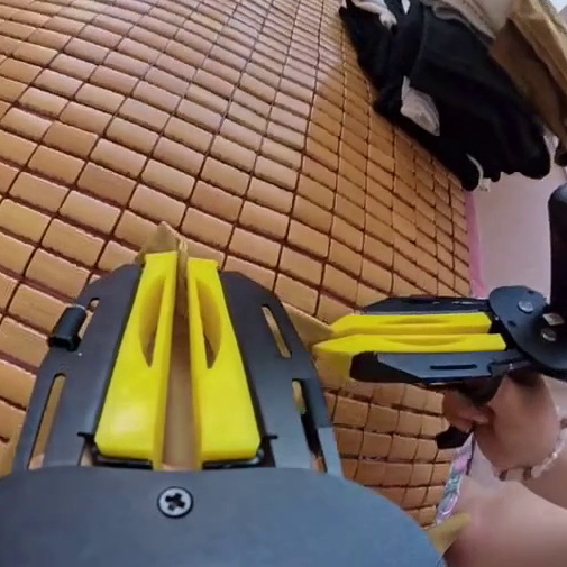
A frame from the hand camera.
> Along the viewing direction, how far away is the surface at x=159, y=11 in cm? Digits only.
22.7
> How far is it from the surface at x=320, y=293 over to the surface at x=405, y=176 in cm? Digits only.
20.2
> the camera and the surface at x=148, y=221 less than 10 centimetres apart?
no
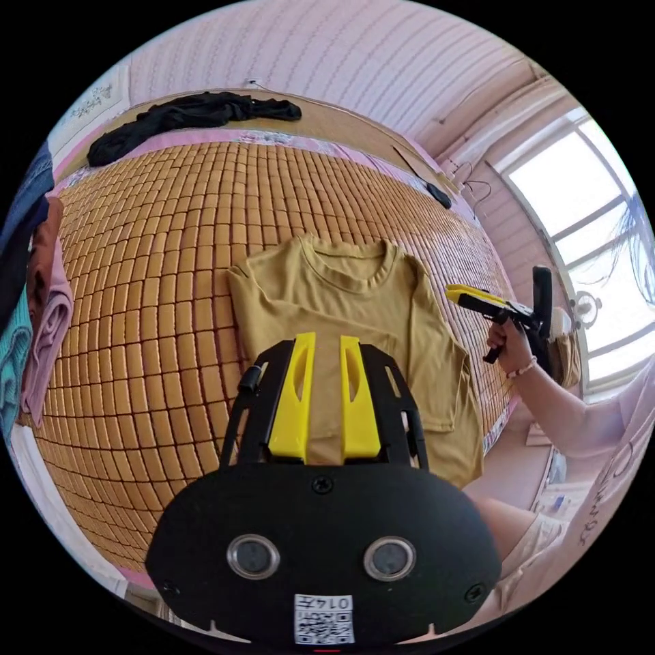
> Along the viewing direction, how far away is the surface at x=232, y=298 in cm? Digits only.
23.5
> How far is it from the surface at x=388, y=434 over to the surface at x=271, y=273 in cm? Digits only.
26.5
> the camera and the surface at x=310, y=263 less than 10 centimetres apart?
no
